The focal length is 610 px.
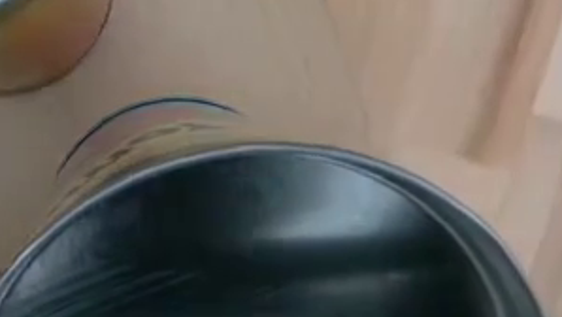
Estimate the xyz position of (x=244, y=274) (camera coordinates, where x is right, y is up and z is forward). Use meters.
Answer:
(-0.005, -0.014, 0.072)

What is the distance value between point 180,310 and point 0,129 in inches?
4.89

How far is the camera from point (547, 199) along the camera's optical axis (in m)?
0.267

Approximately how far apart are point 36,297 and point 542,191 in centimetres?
23.8

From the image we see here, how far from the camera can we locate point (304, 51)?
195 mm

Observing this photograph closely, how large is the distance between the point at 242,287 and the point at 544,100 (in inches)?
8.81

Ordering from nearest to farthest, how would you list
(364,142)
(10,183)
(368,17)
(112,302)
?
(112,302)
(10,183)
(364,142)
(368,17)

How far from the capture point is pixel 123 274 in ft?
0.225

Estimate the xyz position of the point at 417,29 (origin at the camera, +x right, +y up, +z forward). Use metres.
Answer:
(0.050, 0.049, 0.250)

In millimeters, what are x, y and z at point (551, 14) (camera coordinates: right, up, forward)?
(103, 56, 266)

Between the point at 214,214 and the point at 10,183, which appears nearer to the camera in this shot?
the point at 214,214

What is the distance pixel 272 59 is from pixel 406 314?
0.127 m

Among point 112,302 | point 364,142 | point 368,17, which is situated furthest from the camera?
point 368,17

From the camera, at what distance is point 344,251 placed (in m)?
0.075

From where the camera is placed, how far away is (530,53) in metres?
0.264

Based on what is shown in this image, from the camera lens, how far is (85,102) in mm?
176

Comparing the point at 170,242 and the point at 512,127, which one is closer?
the point at 170,242

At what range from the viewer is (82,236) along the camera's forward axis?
0.220 ft

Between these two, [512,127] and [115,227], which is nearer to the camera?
[115,227]

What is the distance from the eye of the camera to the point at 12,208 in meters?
0.170

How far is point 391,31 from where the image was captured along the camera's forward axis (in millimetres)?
247
